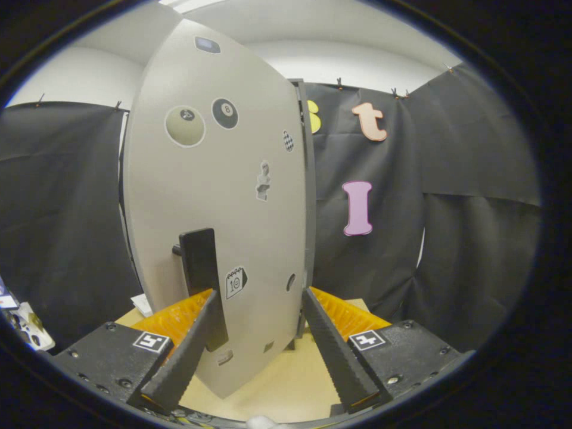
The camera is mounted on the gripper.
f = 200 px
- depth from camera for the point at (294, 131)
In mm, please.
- About 388 millimeters.
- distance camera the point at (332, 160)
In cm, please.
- About 101.9 centimeters.
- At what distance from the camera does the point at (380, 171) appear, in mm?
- About 1010 millimeters.
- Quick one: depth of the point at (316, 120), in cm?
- About 100.3 centimeters.
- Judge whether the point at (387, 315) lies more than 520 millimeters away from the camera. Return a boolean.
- True
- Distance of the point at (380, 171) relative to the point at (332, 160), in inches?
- About 11.5 inches.
